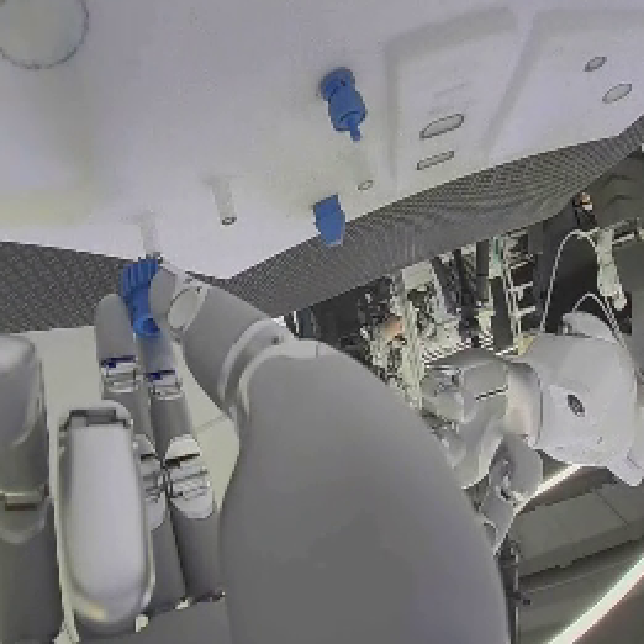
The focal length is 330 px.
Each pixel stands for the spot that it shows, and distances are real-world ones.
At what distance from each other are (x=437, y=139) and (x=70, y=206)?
7.56 inches

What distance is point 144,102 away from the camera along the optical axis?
92 millimetres

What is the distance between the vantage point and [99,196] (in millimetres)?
121

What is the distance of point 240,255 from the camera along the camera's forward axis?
0.27 metres

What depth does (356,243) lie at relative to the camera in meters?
0.38

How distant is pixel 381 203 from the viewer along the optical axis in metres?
0.27

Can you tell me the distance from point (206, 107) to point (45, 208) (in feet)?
0.25

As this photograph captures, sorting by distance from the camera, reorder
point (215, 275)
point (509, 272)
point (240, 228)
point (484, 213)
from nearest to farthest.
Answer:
1. point (240, 228)
2. point (215, 275)
3. point (484, 213)
4. point (509, 272)

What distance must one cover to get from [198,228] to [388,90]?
4.89 inches

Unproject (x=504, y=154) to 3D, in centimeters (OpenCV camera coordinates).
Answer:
(14.0, -10.4, 23.4)

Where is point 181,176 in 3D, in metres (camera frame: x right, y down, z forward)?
(-0.061, -0.055, 0.140)

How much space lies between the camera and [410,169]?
0.707 feet

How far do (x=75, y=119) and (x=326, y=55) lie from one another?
8.5 cm

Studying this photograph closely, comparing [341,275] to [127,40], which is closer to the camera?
[127,40]

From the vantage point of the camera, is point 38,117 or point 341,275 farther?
point 341,275

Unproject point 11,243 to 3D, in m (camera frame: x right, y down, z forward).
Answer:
(-0.138, -0.038, 0.110)

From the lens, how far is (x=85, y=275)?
0.18m

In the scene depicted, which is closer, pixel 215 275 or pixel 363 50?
pixel 363 50

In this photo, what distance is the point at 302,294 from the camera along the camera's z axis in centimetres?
55.3

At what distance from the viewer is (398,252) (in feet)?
1.67

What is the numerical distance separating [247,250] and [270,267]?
7.7 cm

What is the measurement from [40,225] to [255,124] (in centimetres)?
10.1

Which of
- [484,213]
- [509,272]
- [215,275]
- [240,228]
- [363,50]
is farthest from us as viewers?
[509,272]
